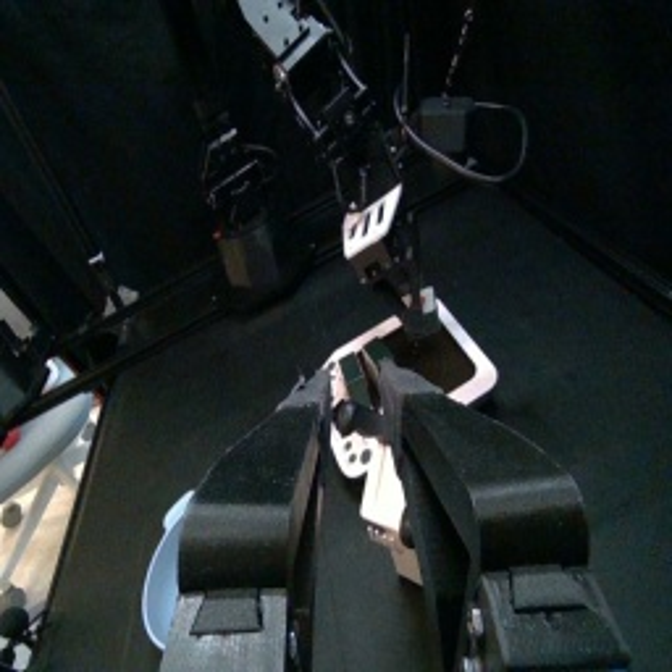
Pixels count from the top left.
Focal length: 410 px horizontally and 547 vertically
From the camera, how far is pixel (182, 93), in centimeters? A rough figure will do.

78

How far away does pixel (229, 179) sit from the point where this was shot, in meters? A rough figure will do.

0.67

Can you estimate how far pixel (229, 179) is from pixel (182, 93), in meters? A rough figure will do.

0.22

